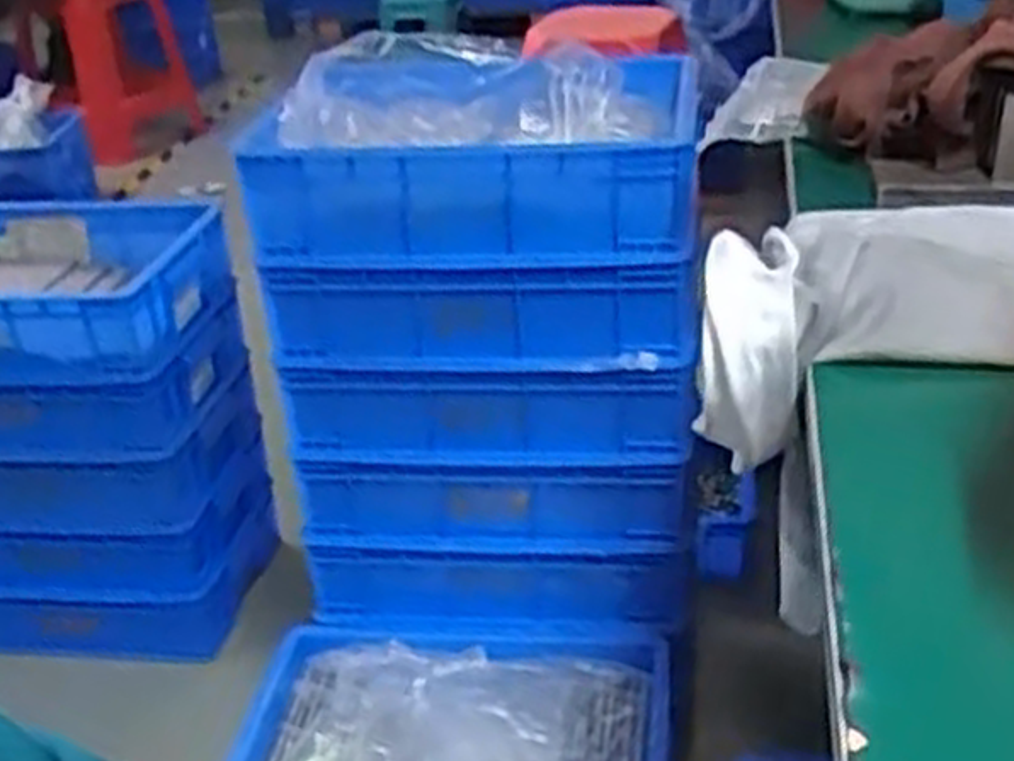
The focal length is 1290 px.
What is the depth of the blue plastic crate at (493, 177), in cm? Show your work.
Edges: (232, 157), (694, 157)
Real span ≈ 44.2 cm
Apparent span = 694 − 232 = 462 px
Depth = focal length × real span / apparent span = 1290 × 44.2 / 462 = 123.4 cm
